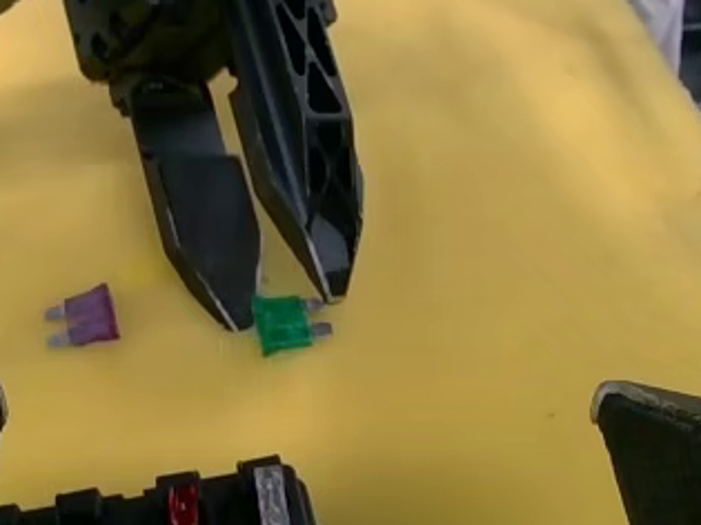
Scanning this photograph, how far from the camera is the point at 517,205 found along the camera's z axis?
0.244 m

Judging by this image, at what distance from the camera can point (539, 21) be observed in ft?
1.053

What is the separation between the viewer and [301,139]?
20.2 centimetres

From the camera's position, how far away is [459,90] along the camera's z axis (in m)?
0.288

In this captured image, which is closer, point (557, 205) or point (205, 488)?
point (205, 488)

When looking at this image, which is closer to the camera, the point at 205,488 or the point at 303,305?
the point at 205,488

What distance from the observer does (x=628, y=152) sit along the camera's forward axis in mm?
265

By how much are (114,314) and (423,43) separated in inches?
5.87

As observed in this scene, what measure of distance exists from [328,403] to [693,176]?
127 mm

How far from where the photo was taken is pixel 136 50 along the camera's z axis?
228 millimetres

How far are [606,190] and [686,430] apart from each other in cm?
17.3

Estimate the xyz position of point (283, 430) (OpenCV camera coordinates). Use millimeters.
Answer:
(-15, 37, 194)

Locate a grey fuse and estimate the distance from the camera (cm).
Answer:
(272, 519), 14.4 cm

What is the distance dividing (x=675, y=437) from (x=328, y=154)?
0.133 metres

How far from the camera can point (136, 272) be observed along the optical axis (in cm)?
23.5

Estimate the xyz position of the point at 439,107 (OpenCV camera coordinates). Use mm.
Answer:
(26, -46, 279)

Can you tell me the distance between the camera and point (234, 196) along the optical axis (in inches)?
9.43

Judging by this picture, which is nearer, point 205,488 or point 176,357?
point 205,488
